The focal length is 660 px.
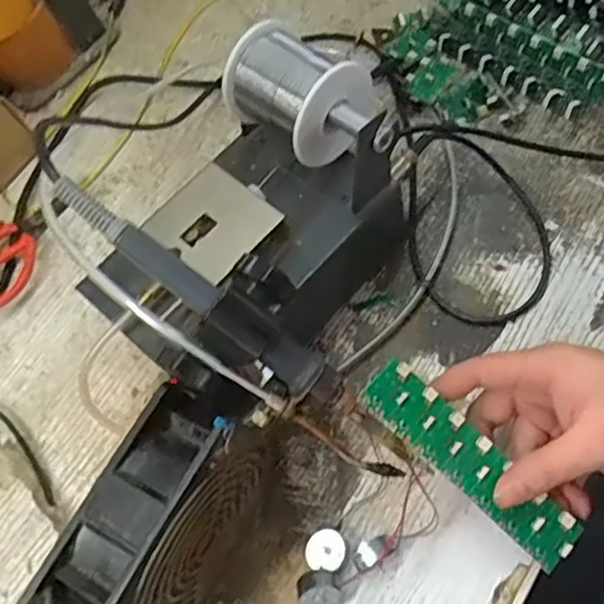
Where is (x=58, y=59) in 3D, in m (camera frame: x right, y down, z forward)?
(-0.203, -0.205, 0.586)

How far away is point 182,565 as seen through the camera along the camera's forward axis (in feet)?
1.110

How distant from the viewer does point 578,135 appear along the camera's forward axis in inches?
18.45

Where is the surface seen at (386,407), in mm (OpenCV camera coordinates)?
(47, 58, 363)

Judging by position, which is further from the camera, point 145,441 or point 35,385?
point 35,385

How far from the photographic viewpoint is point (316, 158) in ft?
1.296

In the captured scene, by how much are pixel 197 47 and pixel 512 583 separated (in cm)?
47.9

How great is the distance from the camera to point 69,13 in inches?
22.26

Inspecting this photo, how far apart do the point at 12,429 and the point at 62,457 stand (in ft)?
0.128

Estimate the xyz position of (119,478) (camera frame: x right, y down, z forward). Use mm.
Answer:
(-83, 81, 315)

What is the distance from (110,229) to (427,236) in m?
0.243

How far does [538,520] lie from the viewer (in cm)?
34.3

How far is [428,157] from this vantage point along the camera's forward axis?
496 millimetres

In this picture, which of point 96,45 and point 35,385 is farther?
point 96,45

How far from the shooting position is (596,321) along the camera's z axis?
0.415 metres

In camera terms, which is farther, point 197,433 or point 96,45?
point 96,45

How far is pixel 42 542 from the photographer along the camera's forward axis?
431 mm

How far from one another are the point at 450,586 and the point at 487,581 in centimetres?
2.1

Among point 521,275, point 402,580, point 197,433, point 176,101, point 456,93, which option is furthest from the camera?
point 176,101

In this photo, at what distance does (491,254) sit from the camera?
0.449 metres

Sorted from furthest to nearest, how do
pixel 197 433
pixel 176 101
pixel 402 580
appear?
pixel 176 101
pixel 402 580
pixel 197 433

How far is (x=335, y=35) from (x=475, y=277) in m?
0.243

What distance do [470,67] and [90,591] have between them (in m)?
0.428
